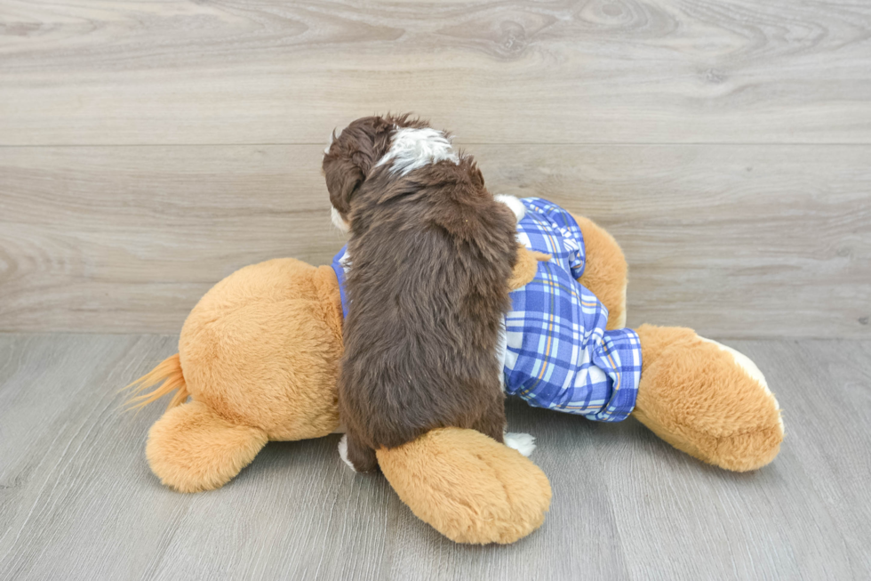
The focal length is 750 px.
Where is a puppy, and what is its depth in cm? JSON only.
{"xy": [417, 286], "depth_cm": 56.2}
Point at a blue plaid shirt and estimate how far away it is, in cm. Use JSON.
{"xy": [559, 328], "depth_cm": 63.7}
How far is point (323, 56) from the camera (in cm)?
73.6
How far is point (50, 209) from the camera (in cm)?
83.1
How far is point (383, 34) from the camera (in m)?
0.726
